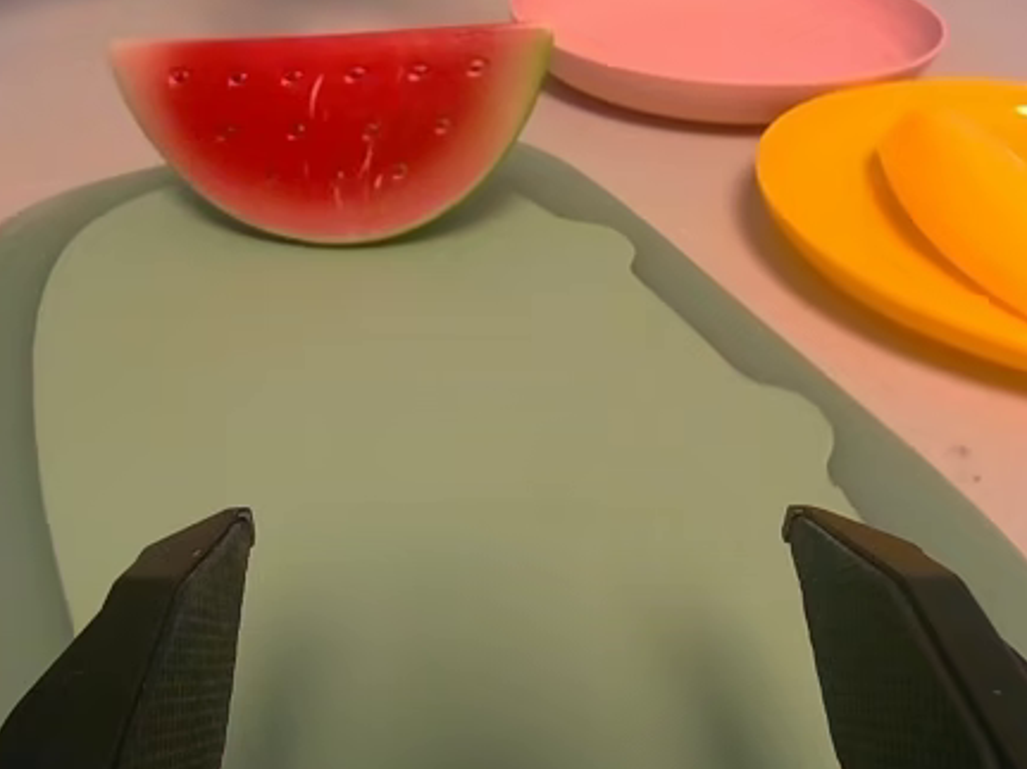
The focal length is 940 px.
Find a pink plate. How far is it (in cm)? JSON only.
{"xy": [689, 34], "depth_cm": 43.3}
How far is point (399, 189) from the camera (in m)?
0.29
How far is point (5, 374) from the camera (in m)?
0.26
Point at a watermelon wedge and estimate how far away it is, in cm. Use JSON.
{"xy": [337, 139], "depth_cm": 27.7}
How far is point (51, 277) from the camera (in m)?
0.29
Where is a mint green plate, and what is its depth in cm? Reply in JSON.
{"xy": [515, 448], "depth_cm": 23.6}
